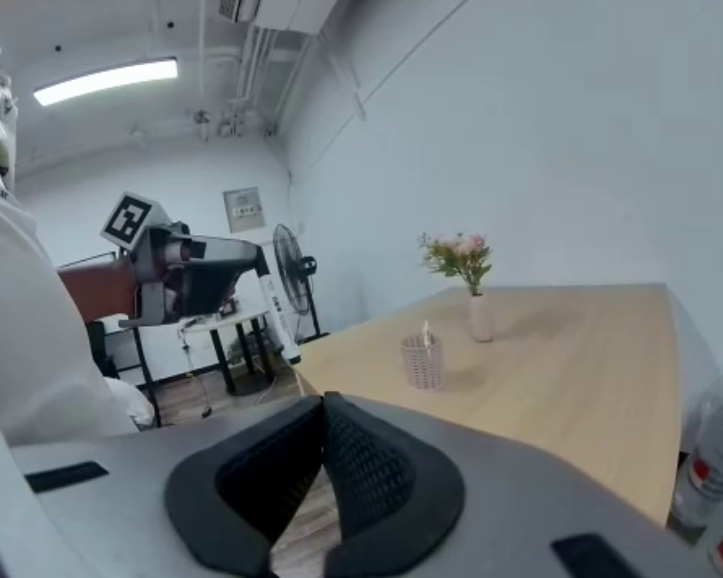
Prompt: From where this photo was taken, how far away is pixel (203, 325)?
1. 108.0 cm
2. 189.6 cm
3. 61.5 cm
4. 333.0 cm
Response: 2.

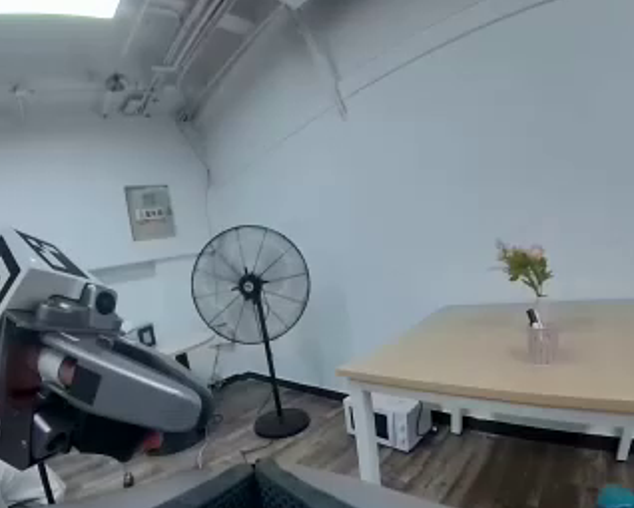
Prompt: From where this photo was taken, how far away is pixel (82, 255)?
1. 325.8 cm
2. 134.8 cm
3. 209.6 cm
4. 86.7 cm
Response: 3.

